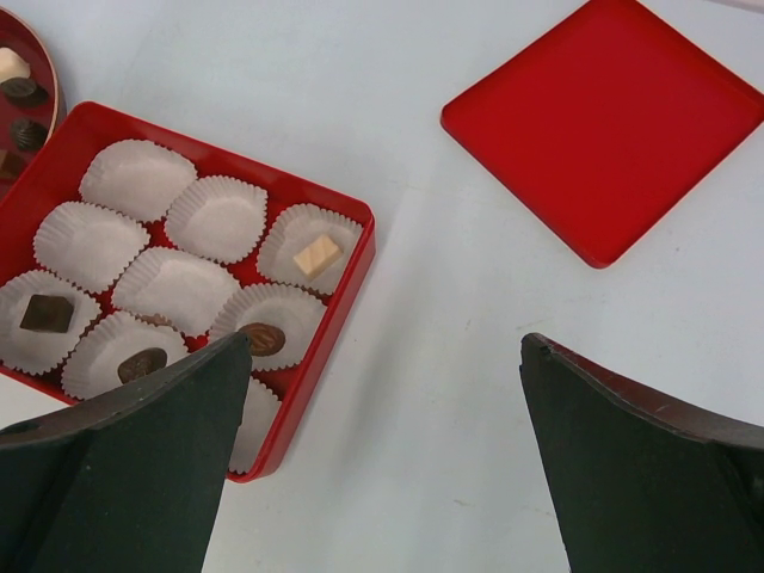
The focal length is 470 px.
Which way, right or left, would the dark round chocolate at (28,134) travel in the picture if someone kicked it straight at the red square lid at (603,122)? Right.
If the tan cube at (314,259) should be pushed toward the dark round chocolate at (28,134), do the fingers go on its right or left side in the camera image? Right.
